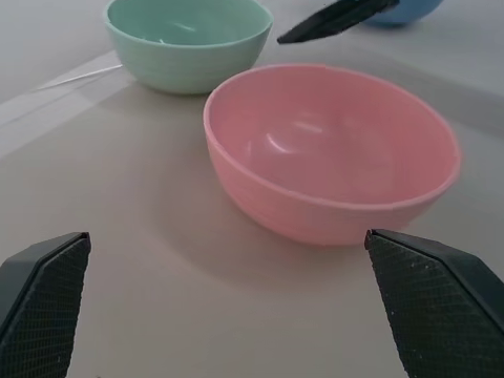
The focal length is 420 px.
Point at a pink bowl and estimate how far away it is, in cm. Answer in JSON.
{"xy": [333, 154], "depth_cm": 27.5}
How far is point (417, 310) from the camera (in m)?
0.08
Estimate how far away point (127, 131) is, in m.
0.30
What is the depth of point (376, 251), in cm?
9.8
